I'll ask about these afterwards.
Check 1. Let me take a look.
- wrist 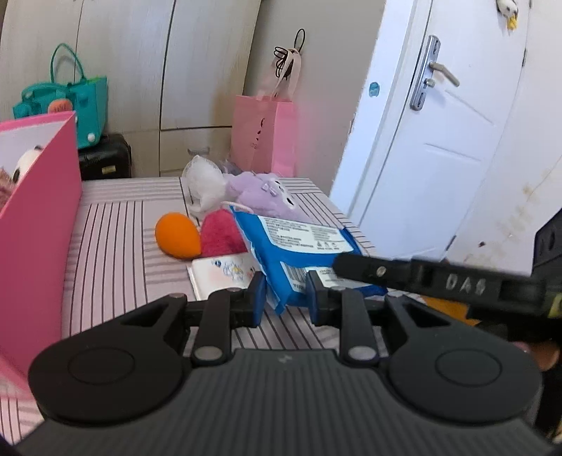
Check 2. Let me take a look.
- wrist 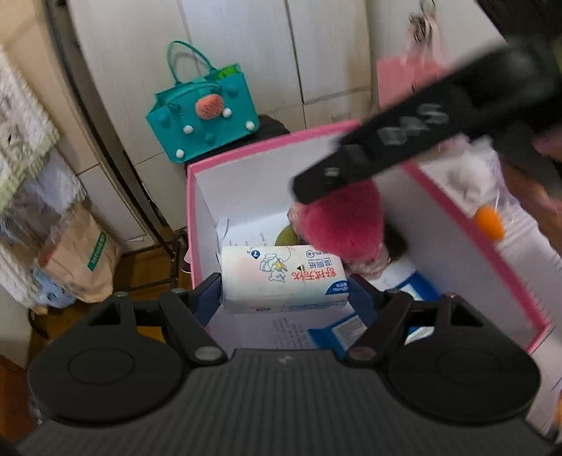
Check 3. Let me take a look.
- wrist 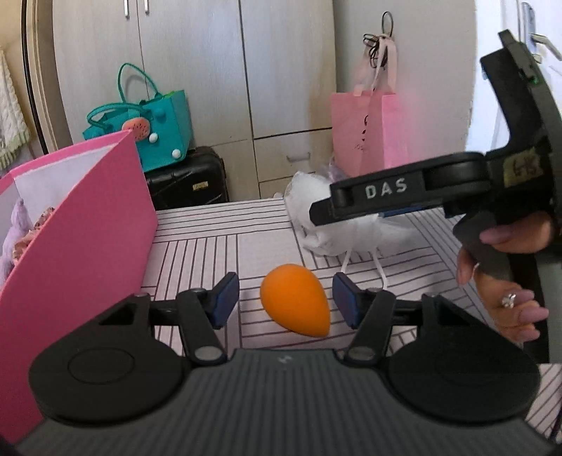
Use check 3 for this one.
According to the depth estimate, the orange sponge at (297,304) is 151 mm from the camera.
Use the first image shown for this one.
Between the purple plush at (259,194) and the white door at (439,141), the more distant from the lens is the white door.
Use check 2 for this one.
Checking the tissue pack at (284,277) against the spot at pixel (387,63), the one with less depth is the tissue pack at (284,277).
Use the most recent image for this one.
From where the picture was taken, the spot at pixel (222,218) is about 279 mm away.
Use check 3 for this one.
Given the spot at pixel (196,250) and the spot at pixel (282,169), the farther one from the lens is the spot at pixel (282,169).
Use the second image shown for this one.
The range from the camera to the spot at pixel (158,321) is 89 mm.
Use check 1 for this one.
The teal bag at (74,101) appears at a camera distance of 523 mm.
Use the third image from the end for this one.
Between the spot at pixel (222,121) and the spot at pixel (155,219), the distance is 901 mm.
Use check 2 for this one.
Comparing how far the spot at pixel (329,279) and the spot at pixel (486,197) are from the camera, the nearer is the spot at pixel (329,279).
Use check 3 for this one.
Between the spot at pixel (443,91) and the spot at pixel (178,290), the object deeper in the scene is the spot at pixel (443,91).
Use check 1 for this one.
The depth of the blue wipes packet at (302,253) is 182 mm.
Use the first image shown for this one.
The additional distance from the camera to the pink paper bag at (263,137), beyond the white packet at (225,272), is 568 mm.
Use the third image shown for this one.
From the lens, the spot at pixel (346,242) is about 209 mm away.
